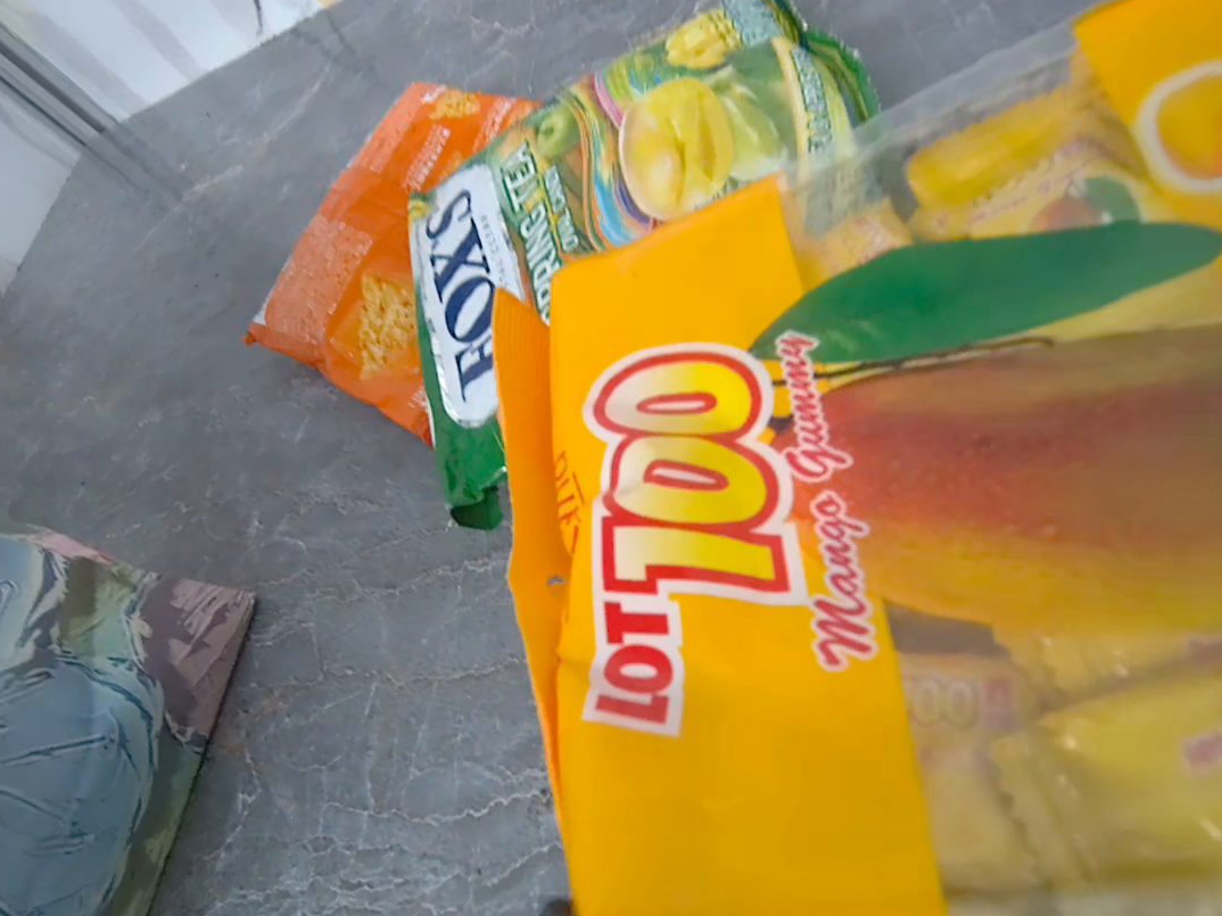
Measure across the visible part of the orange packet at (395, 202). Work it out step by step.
Physical span ≈ 11.8 cm
Opposite edges: (339, 385), (432, 86)
Apparent span = sqrt((432 - 339)^2 + (385 - 86)^2) = 313 px
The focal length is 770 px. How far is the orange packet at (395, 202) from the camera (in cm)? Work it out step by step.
Distance from the camera = focal length * physical span / apparent span = 770 * 11.8 / 313 = 29.0 cm
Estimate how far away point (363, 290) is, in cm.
29.2
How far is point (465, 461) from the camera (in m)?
0.215
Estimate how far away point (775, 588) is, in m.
0.094
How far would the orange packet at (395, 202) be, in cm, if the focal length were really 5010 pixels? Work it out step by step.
Distance from the camera = focal length * physical span / apparent span = 5010 * 11.8 / 313 = 188.9 cm
